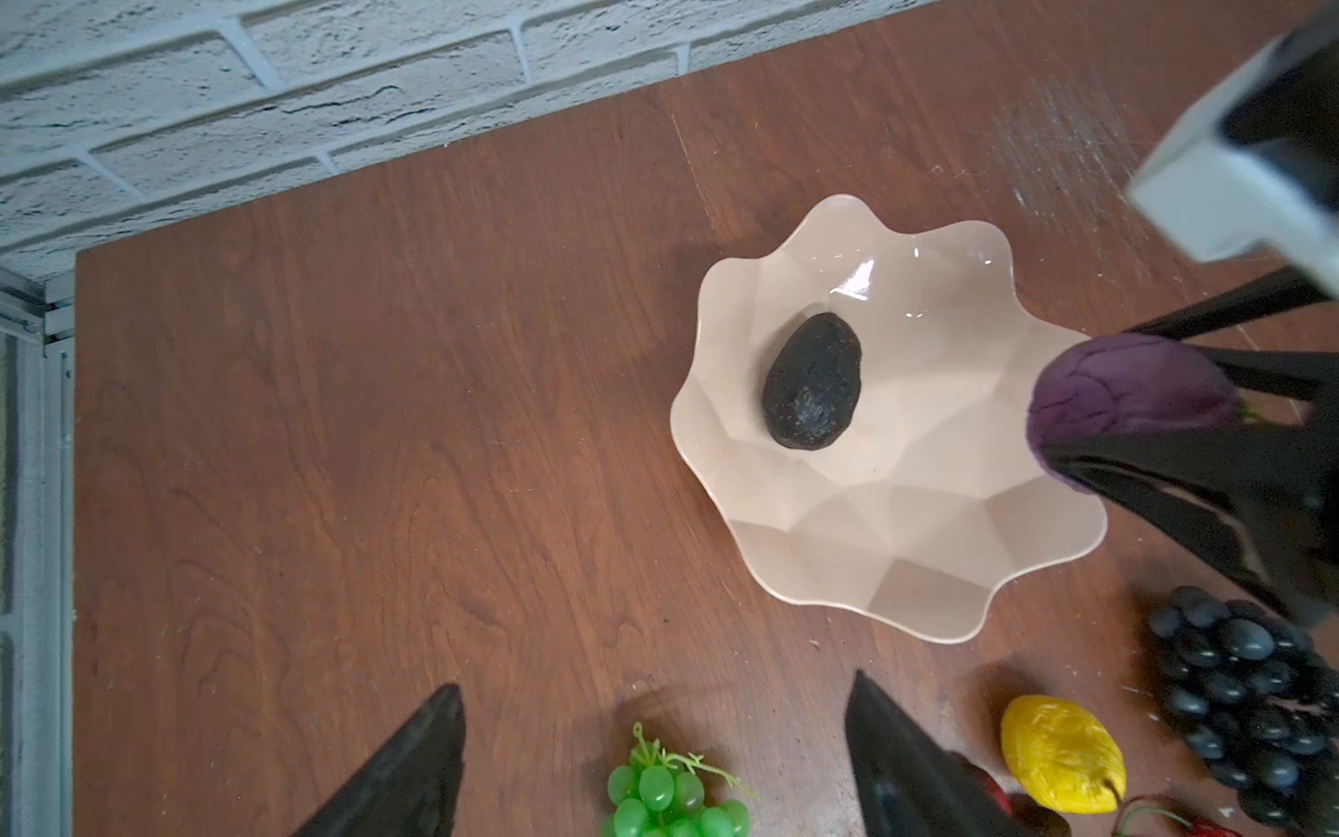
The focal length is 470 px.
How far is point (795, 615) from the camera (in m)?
0.306
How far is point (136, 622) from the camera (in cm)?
31.7
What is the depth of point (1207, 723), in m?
0.270
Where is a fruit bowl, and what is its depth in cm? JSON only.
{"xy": [895, 524], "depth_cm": 30.1}
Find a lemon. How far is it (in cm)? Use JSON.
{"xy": [1062, 754], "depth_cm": 24.9}
